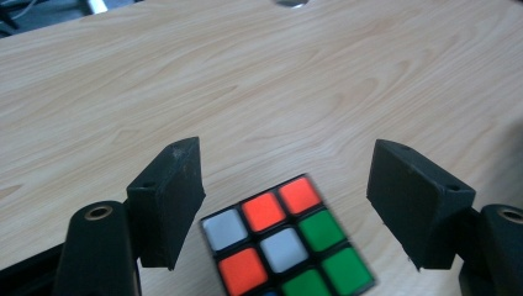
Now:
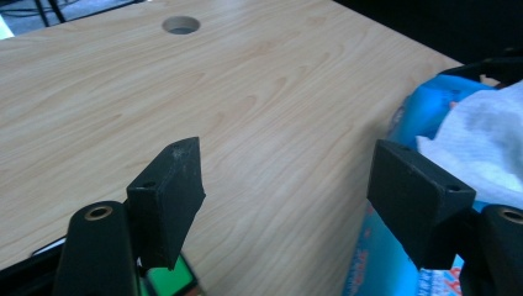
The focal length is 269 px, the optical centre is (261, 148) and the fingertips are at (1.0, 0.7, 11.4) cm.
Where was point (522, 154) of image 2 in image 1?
out of view
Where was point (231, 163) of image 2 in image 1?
[355, 149]
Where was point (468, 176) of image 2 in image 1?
out of view
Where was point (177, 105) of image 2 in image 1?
[293, 81]
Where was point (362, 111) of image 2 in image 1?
[505, 107]
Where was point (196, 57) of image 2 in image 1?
[308, 32]
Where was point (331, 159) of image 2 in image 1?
[471, 159]
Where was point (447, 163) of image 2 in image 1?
out of view
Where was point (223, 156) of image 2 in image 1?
[347, 140]
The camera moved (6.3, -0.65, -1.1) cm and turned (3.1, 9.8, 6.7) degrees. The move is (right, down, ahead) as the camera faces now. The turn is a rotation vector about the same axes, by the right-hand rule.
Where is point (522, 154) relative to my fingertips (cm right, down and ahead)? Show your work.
Same point in image 1: out of view, so can't triangulate
Depth ≈ 16.0 cm
Right of the camera ≈ 15.7 cm
Down from the camera ≈ 0.4 cm
Offset = (right, down, depth) − fingertips = (15.7, 0.4, 16.0) − (1.0, 0.7, 11.4) = (14.7, -0.3, 4.6) cm
Is that point where the fingertips would close? no
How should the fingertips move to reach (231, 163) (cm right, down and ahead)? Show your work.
Same point in image 1: (355, 149)
Lens distortion: small
Corrected for the turn = (355, 149) rotated by (-3.1, -9.8, -6.7) degrees = (306, 155)
Disparity in x = 306 − 231 = 75 px
Pixels from centre = 306 − 261 = 45 px
Depth = (focal length × move right − pixels from centre × move ahead) ÷ disparity = (269 × 6.3 − 45 × (-1.1)) ÷ 75 = (1694.7 − (-49.5)) ÷ 75 = 1744.2 ÷ 75 = 23.3 cm
Right of the camera = (x − centre x) × depth ÷ focal length = (231 − 261) × 23.3 ÷ 269 = -2.6 cm
Down from the camera = (y − centre y) × depth ÷ focal length = (163 − 148) × 23.3 ÷ 269 = 1.3 cm
Offset = (right, down, depth) − fingertips = (-2.6, 1.3, 23.3) − (1.0, 0.7, 11.4) = (-3.6, 0.6, 11.9) cm
Is that point where the fingertips would close? no
